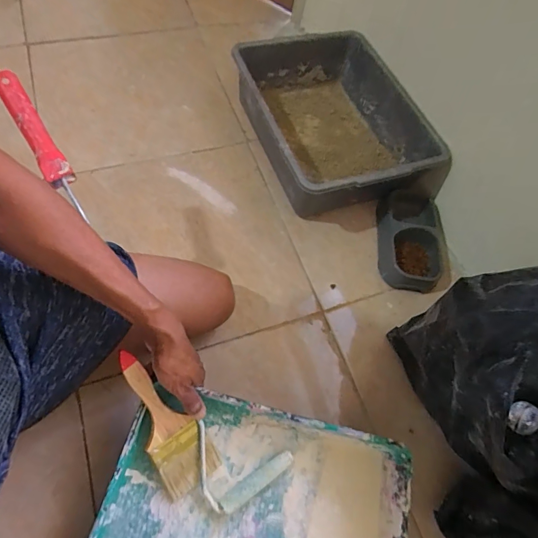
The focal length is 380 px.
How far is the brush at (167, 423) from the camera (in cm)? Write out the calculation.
Edges: (123, 350), (192, 490)
True size across the line of sight ~ 18.3 cm
Apparent size = sqrt((192 - 123)**2 + (490 - 350)**2) = 156 px
Distance = focal length * true size / apparent size = 380 * 18.3 / 156 = 44.6 cm
